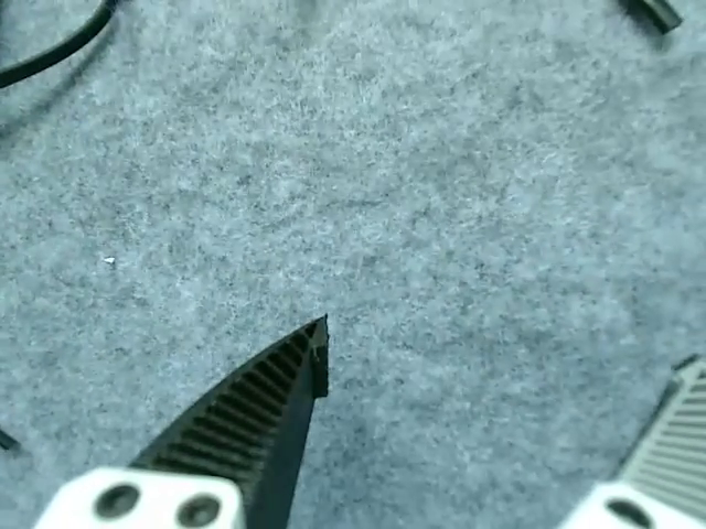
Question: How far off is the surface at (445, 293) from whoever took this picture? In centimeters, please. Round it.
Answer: 13

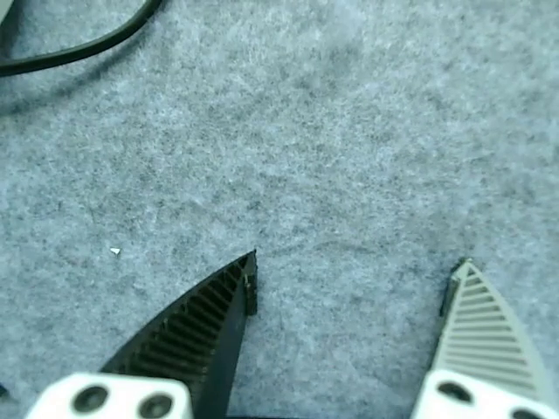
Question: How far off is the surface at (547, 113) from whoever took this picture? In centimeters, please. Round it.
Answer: 11

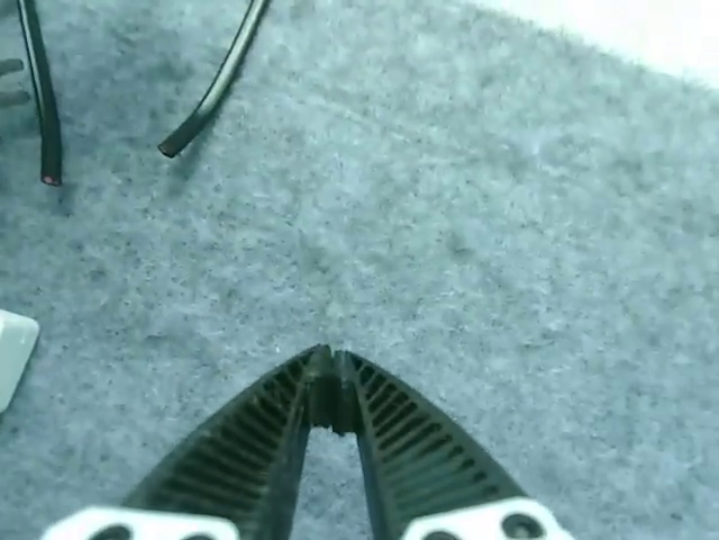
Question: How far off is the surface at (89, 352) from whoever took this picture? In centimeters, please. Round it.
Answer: 15

